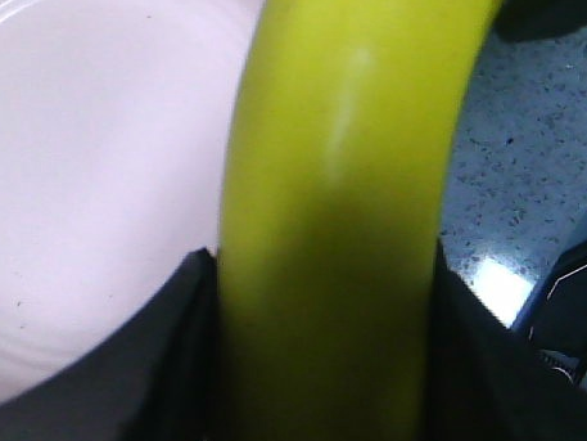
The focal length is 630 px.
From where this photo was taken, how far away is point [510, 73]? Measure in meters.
0.251
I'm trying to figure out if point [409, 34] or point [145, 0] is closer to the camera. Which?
point [409, 34]
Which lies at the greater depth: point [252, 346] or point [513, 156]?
point [513, 156]
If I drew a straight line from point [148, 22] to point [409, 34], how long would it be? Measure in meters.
0.205
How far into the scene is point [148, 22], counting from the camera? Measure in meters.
0.273
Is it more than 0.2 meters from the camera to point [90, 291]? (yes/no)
Yes.
